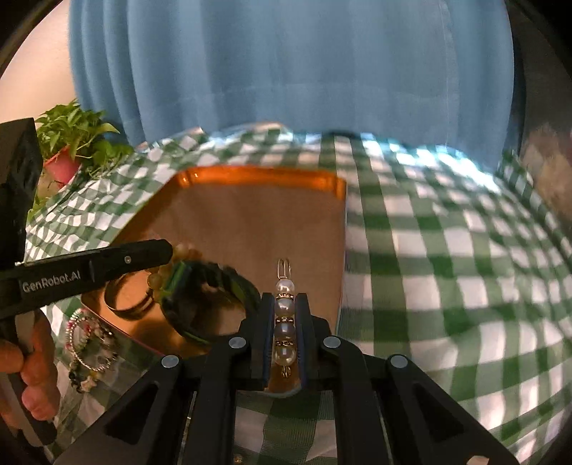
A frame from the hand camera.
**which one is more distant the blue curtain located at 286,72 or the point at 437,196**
the blue curtain located at 286,72

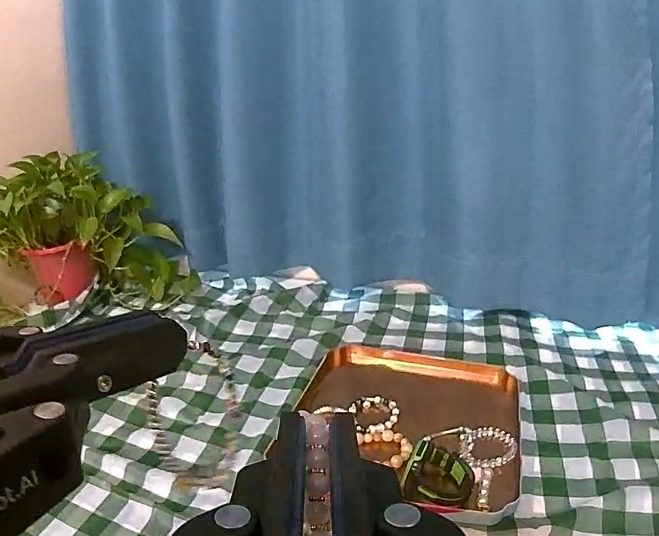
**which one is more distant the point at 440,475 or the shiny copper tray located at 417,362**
the shiny copper tray located at 417,362

